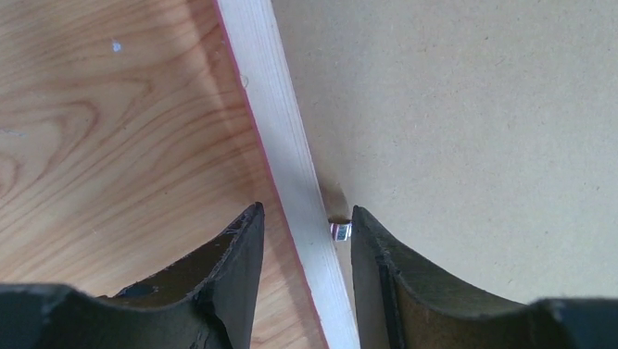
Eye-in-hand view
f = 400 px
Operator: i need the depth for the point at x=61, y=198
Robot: 133 mm
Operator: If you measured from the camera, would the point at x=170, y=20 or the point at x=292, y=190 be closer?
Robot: the point at x=170, y=20
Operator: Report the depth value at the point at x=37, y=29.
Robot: 110 mm
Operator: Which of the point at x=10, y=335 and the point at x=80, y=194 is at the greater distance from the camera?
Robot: the point at x=80, y=194
